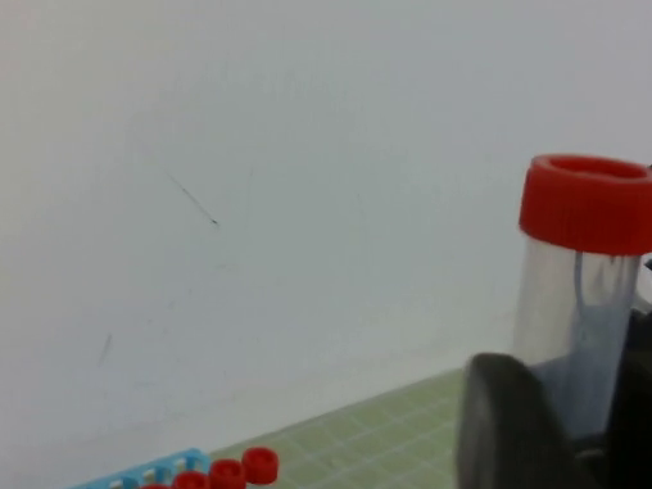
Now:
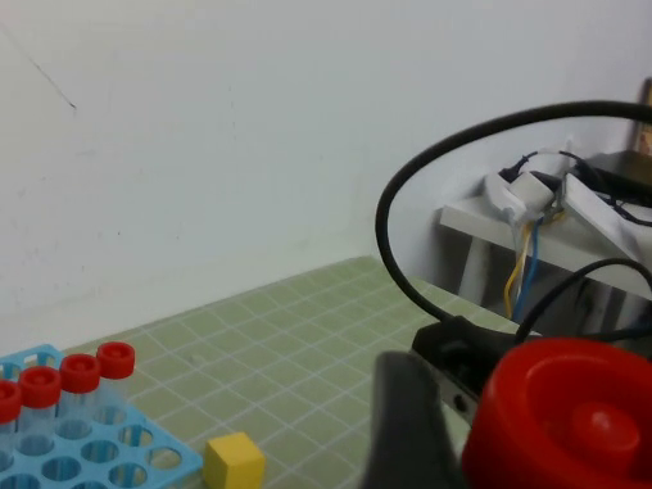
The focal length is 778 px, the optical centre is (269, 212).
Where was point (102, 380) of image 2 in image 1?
[248, 486]
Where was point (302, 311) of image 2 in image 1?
[441, 414]
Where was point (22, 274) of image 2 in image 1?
[170, 379]
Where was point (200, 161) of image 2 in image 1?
[333, 265]
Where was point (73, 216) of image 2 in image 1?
[216, 323]
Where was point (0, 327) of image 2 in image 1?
[151, 431]
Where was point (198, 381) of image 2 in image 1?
[339, 487]
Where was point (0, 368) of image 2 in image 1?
[152, 472]
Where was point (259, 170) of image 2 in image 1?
[391, 271]
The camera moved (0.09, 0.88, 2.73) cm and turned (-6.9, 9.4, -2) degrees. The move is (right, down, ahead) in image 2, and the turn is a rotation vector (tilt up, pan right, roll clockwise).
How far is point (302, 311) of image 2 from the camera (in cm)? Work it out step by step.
Match in image 1: (441, 414)
Lens distortion: small
Without the rotation = (441, 414) rotated by (6.9, -9.4, 2) degrees = (303, 317)
Parallax in y = 317 − 311 = 6 px, too small to triangulate
Depth ≈ 82.9 cm
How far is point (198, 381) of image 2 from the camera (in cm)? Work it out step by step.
Match in image 1: (339, 487)
Lens distortion: small
Without the rotation = (339, 487) rotated by (6.9, -9.4, 2) degrees = (203, 385)
Parallax in x = 203 − 198 = 5 px, too small to triangulate
Depth ≈ 66.1 cm
